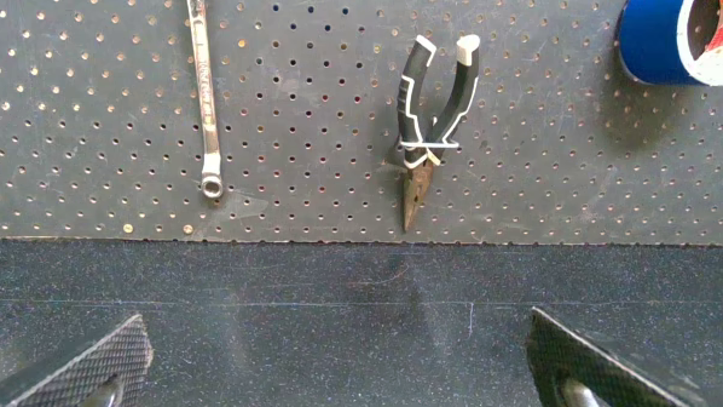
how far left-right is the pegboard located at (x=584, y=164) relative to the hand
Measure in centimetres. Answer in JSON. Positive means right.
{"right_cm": 21.2}
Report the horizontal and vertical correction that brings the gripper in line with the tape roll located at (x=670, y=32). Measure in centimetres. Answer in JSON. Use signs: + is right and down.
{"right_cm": 22.8, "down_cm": -5.1}
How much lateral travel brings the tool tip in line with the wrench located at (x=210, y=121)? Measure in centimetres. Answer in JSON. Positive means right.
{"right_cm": -10.7}
